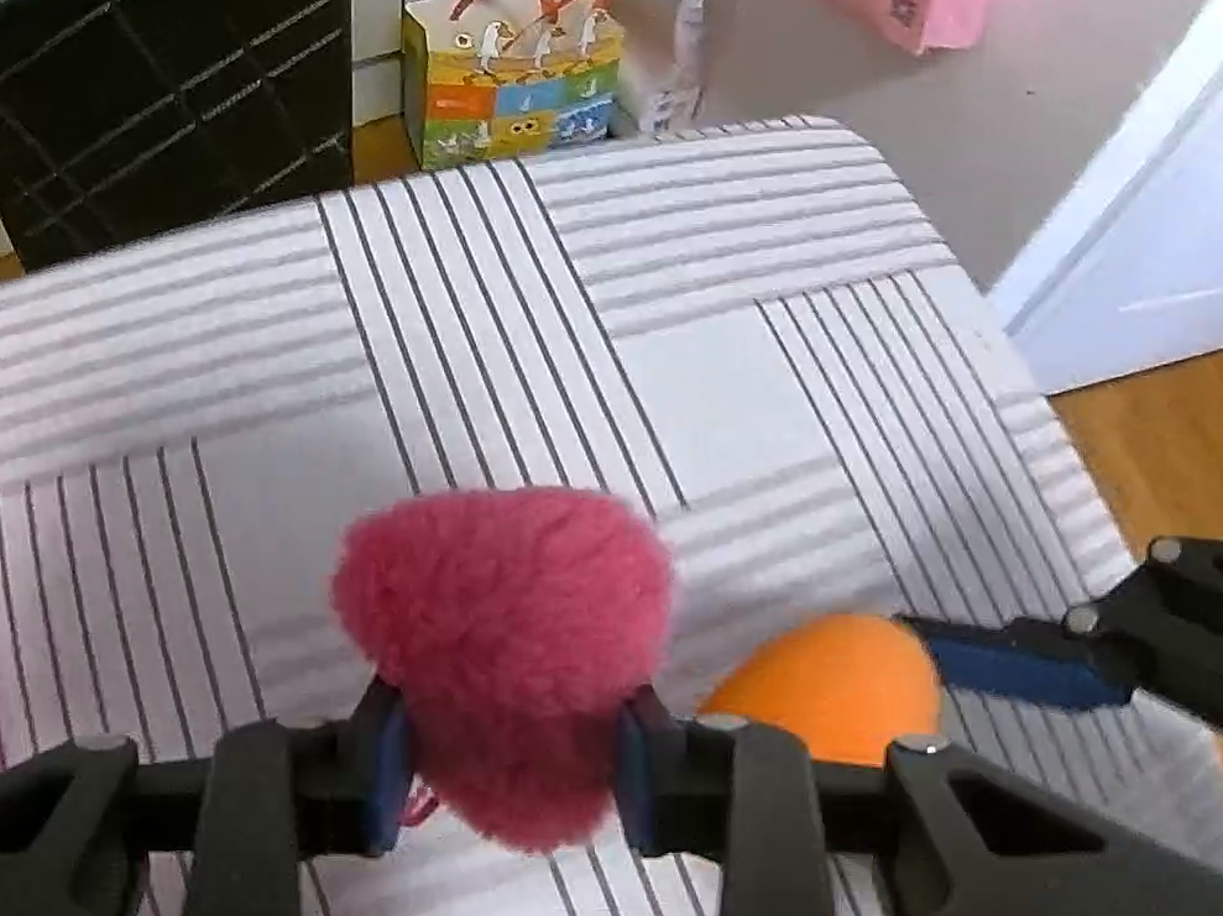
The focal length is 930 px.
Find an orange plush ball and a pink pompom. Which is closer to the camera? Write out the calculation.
Orange plush ball: pixel (850, 684), depth ≈ 17.2 cm
Pink pompom: pixel (512, 617), depth ≈ 14.1 cm
Depths: 14.1 < 17.2
Answer: pink pompom
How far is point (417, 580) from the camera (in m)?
0.146
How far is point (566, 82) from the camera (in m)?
1.075
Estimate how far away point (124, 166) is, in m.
0.730
